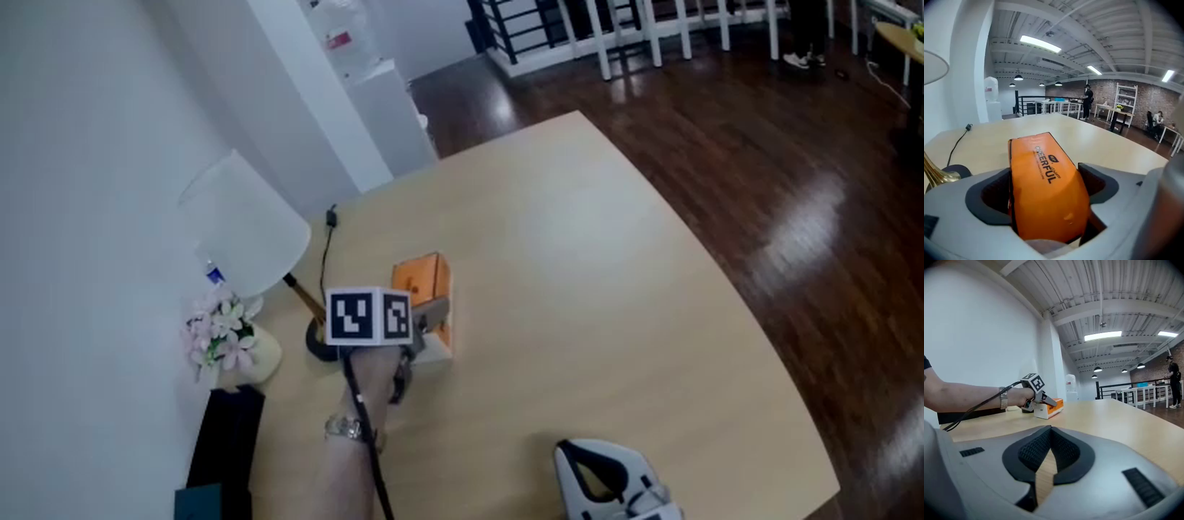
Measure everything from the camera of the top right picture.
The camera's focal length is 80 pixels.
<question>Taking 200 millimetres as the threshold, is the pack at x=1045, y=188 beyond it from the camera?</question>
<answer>no</answer>
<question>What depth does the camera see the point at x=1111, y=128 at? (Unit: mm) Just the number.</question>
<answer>2544</answer>
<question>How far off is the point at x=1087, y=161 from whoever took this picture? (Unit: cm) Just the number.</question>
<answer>18.9</answer>
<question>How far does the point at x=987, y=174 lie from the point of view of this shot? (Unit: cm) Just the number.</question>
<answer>5.4</answer>
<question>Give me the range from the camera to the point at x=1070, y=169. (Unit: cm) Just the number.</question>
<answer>9.4</answer>
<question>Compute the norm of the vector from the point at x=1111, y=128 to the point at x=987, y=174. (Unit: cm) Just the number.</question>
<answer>332.0</answer>
